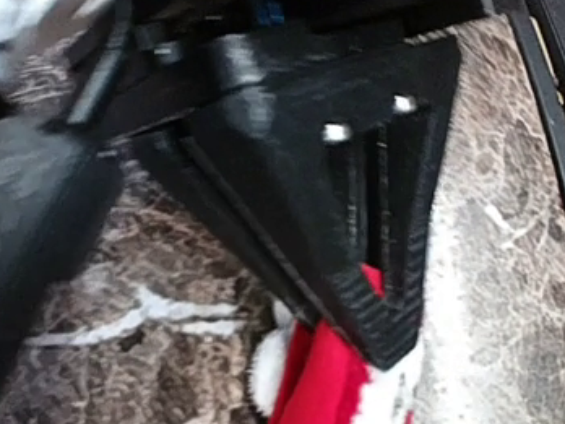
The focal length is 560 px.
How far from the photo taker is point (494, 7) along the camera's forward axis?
0.320 feet

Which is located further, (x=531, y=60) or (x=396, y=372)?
(x=531, y=60)

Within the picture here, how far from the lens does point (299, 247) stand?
0.354ft

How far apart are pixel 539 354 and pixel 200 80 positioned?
128mm

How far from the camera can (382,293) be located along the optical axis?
0.436 ft

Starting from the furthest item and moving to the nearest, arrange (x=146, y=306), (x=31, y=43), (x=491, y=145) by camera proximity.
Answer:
1. (x=491, y=145)
2. (x=146, y=306)
3. (x=31, y=43)

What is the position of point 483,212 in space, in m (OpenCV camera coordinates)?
(0.064, -0.001, 0.172)

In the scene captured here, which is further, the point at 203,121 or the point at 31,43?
the point at 203,121

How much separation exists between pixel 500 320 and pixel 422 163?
64 millimetres

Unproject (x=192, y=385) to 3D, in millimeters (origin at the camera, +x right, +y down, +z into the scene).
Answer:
(-25, 49, 150)

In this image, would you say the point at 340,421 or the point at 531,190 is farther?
the point at 531,190

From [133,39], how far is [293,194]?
0.136 ft

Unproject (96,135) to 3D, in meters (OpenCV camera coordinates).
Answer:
(-0.029, -0.012, 0.083)

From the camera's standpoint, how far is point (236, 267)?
0.164 m

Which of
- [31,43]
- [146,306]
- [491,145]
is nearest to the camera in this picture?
[31,43]

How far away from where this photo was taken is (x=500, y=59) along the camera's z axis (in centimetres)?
19.6

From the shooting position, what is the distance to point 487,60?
196mm

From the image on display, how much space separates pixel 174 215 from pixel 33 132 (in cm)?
9.7

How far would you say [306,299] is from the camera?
128 mm

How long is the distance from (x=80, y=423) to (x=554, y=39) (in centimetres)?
22.1

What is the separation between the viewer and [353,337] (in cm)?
12.4

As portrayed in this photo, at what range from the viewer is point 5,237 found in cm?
7.1

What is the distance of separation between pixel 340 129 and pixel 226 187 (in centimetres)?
2.4
